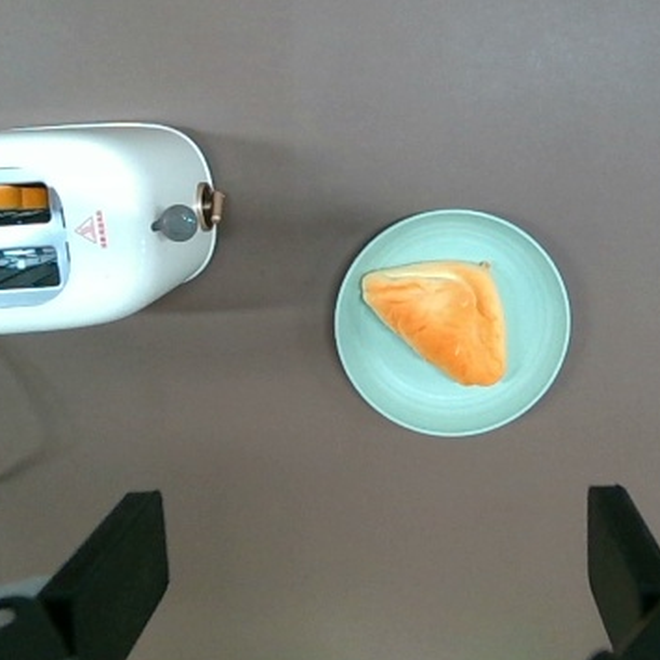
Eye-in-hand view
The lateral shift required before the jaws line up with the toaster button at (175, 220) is 16 centimeters to the left.
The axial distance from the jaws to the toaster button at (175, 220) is 32 centimeters.
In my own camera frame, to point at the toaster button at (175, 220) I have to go up.
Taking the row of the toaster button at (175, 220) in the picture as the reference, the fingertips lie below it.
